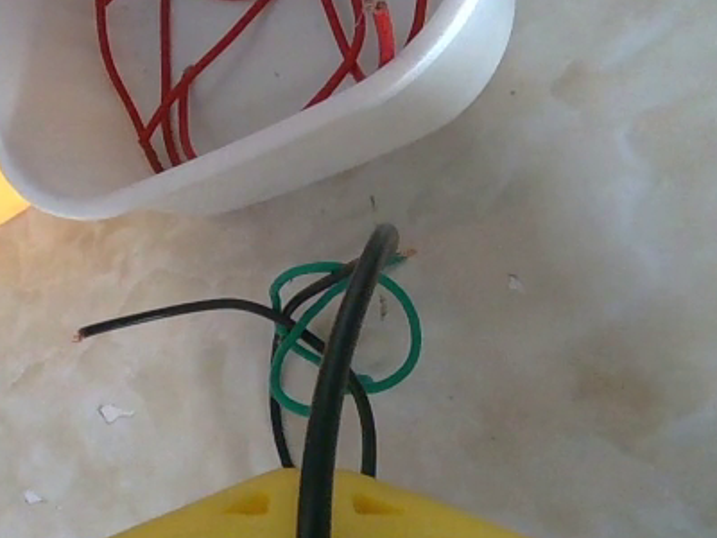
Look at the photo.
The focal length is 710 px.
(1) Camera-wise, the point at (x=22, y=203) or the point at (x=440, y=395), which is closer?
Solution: The point at (x=440, y=395)
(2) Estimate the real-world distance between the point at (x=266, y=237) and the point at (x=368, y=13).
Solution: Roughly 8.0 centimeters
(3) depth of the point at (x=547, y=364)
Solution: Roughly 19.6 centimeters
